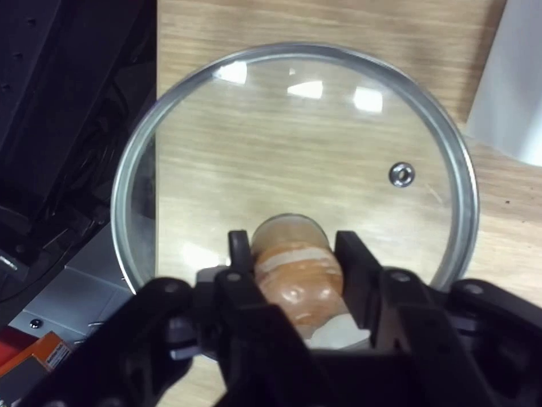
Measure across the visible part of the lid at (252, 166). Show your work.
Real size: about 17.6 cm
Opposite edges: (119, 167), (471, 165)
Size in pixels = sqrt((471 - 119)^2 + (167 - 165)^2) = 352 px
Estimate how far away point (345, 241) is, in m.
0.16
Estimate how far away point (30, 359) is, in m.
0.63
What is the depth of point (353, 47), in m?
0.23
